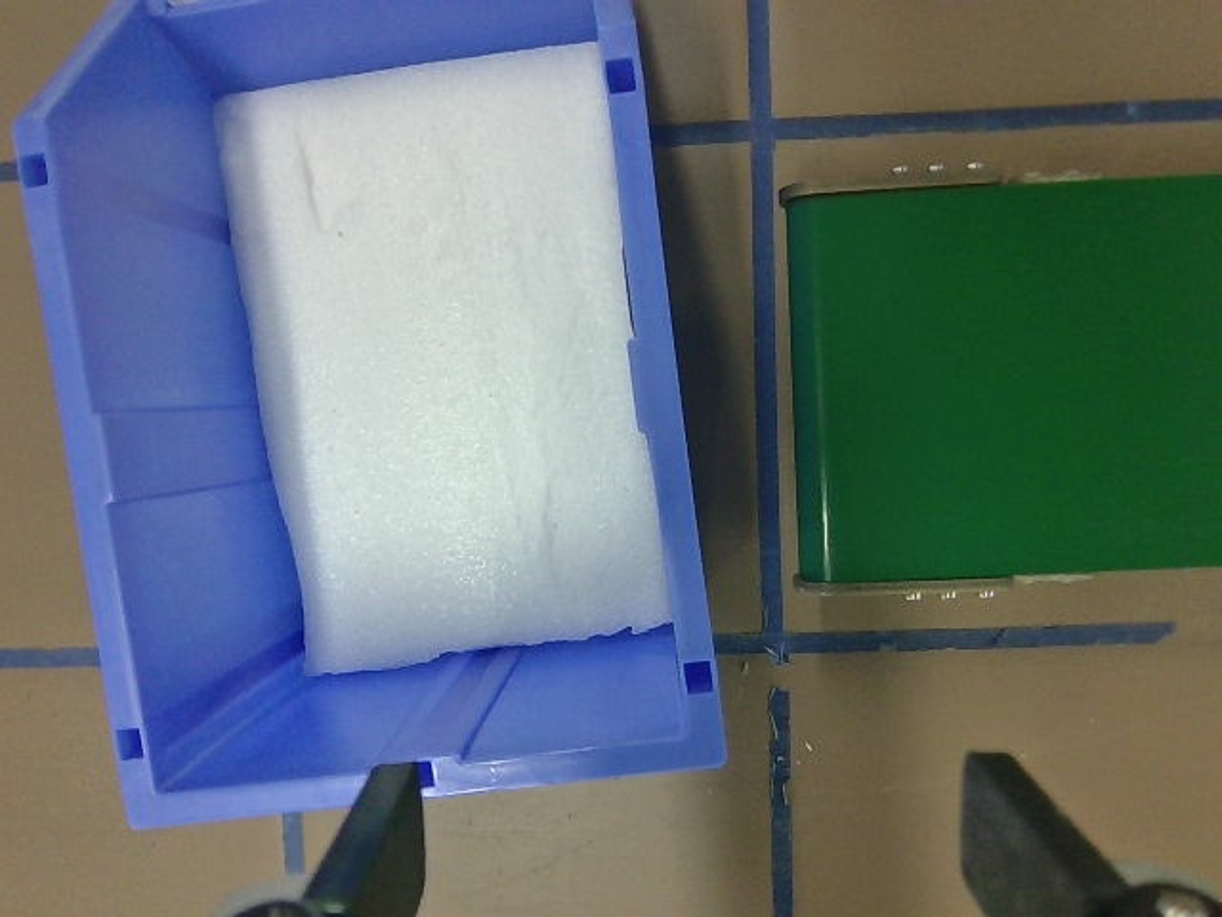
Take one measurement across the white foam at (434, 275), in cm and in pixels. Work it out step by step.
Physical size: about 25.0 cm
Edge pixels: (406, 69), (486, 644)
Apparent size = sqrt((486 - 406)^2 + (644 - 69)^2) = 581 px
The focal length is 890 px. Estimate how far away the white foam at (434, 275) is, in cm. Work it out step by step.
Distance = focal length * physical size / apparent size = 890 * 25.0 / 581 = 38.3 cm
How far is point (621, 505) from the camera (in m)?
0.381
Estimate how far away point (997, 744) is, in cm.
41.5
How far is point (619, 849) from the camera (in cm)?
42.8
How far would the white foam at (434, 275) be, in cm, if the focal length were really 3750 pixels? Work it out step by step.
Distance = focal length * physical size / apparent size = 3750 * 25.0 / 581 = 161.4 cm
